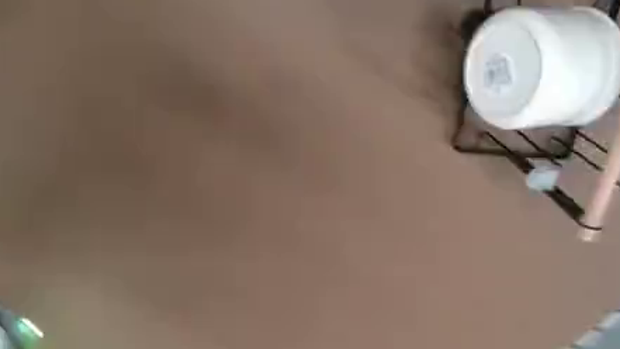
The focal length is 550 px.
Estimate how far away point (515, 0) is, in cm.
51.1
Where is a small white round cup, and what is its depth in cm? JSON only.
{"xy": [546, 68], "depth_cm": 37.5}
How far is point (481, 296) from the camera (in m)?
0.688
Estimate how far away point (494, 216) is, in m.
0.630
